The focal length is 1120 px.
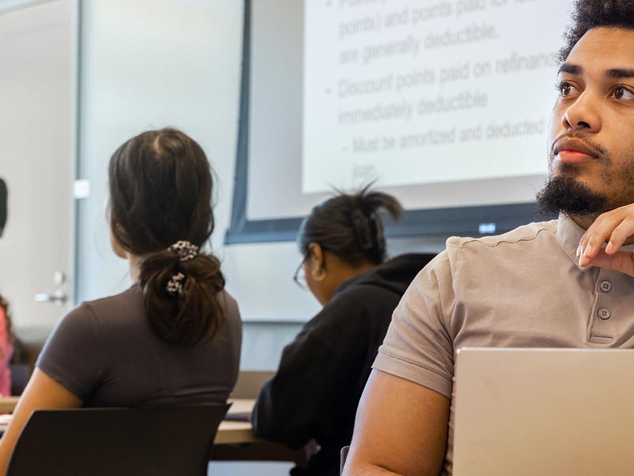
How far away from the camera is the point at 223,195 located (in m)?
4.97

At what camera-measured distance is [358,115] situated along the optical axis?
13.8 ft

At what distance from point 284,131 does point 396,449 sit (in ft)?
10.4

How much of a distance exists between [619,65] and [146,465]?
118cm

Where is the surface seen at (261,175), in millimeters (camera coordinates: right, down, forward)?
(-225, -254, 4587)

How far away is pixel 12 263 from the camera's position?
6062 mm

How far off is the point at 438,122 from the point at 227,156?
1.30 m

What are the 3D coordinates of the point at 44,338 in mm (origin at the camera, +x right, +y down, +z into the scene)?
(-1350, 498, 5711)

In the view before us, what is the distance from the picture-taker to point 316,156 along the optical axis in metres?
4.35

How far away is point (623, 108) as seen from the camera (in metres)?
1.55

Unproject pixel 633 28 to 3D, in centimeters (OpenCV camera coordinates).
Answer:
(47, -31, 163)

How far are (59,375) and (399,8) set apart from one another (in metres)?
2.28

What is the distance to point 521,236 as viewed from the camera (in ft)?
5.23

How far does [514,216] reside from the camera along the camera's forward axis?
3626 millimetres

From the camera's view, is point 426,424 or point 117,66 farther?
point 117,66

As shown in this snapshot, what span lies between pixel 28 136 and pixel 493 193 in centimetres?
308

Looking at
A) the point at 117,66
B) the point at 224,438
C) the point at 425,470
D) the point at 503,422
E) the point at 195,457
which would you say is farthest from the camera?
the point at 117,66

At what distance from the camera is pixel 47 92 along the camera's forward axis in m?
5.83

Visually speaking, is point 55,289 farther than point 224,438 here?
Yes

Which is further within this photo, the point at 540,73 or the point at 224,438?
the point at 540,73

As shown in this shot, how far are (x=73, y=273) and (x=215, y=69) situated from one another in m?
1.35

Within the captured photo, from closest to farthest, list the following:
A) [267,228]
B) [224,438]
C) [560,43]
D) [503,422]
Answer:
[503,422]
[224,438]
[560,43]
[267,228]

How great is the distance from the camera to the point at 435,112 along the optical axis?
3.91m
